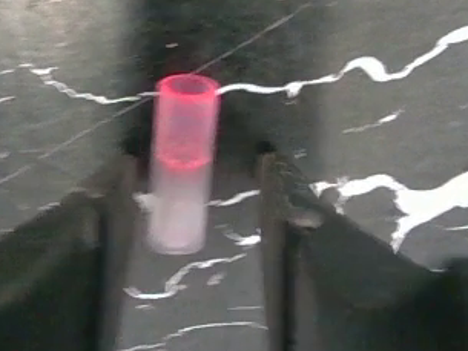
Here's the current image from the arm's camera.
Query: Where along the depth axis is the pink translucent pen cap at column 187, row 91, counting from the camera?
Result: Looks like 14 centimeters.
